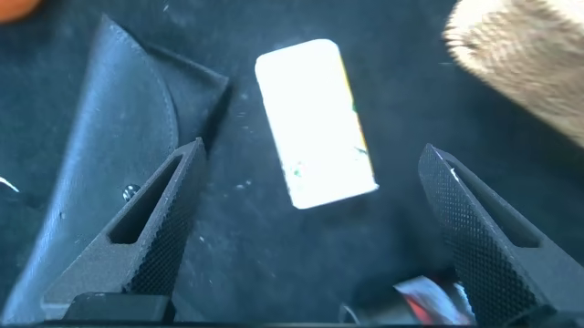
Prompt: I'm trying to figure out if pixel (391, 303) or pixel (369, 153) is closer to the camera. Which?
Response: Closer: pixel (391, 303)

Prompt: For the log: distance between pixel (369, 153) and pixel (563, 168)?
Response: Looks like 0.119 m.

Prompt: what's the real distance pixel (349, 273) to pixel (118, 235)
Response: That's roughly 0.142 m.

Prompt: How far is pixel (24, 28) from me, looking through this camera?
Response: Approximately 0.193 m.

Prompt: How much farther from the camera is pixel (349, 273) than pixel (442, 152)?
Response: The gap is 0.072 m.

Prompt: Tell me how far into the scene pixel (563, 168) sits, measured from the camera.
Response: It's roughly 0.179 m from the lens.

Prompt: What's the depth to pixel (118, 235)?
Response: Looks like 0.080 m.

